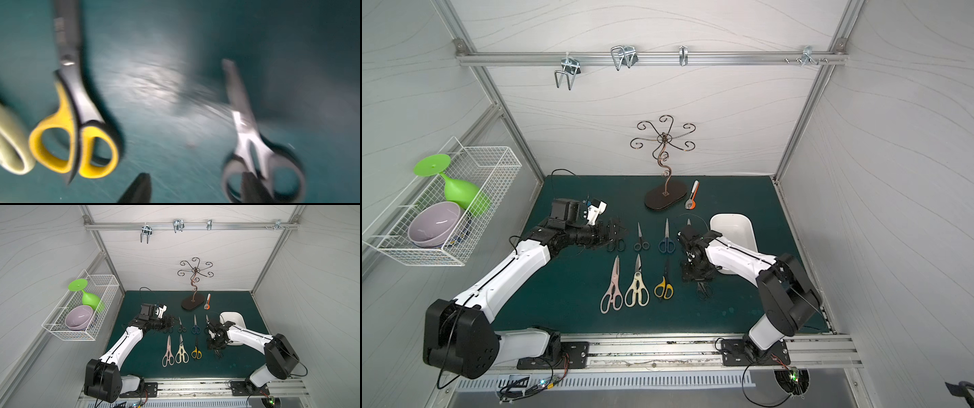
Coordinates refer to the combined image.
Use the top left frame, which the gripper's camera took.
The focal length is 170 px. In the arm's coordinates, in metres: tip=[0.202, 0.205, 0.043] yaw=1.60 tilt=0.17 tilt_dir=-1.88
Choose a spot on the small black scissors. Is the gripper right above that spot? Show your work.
Small black scissors: pixel (260, 149)
Spot straight below the gripper: (197, 140)
Error right in the image ≈ 0.045 m
Error up in the image ≈ -0.001 m
Image right, in the arm's axes = (cos(yaw), sin(yaw)) = (cos(1.60), sin(1.60)) = (-0.029, 1.000)
Image up, in the arm's axes = (-sin(yaw), cos(yaw)) = (-1.000, -0.029)
Move = error right * image right + error up * image up = 0.045 * (-0.029, 1.000) + (-0.001) * (-1.000, -0.029) = (0.000, 0.045) m
Target = tip + move = (0.202, 0.205) + (0.000, 0.045) = (0.202, 0.250) m
Length of the move = sqrt(0.000^2 + 0.045^2) = 0.045 m
Lined up (within 0.02 m)? 0.045 >= 0.02, so no
